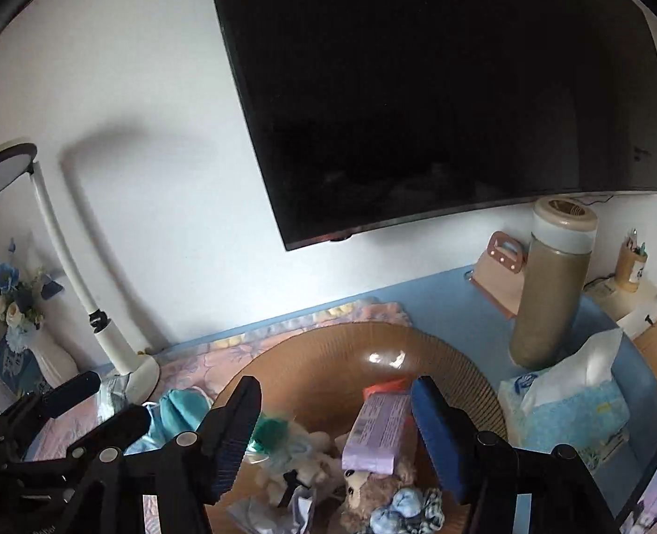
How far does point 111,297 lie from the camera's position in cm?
41.5

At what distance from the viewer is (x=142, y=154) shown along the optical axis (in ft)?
1.06

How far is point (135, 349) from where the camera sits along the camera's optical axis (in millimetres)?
474

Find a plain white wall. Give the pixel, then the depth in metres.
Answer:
[153,93], 0.286 metres

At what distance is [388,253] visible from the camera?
17.82 inches

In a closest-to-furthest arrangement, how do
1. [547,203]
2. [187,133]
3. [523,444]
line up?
[523,444] < [547,203] < [187,133]

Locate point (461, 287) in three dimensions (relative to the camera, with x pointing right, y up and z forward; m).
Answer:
(0.218, -0.028, 0.437)

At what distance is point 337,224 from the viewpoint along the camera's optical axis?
0.31m

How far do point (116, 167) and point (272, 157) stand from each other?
26.4cm

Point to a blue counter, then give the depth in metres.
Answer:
(466, 312), 0.383 metres

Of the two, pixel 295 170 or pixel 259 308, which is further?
pixel 259 308

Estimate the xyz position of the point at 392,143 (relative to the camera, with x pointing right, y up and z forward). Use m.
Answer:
(0.064, 0.128, 0.271)

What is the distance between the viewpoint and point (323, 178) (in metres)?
0.28

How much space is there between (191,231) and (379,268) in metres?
0.30

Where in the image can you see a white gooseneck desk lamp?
(74, 275)

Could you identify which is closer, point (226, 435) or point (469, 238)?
point (226, 435)

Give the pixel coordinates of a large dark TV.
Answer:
[448, 102]

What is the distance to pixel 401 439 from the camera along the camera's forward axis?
180 millimetres

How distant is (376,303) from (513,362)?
0.23 metres

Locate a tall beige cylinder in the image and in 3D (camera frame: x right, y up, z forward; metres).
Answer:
[550,284], at (0.212, -0.009, 0.216)

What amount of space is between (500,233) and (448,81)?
23.0 centimetres

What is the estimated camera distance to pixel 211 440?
67 millimetres
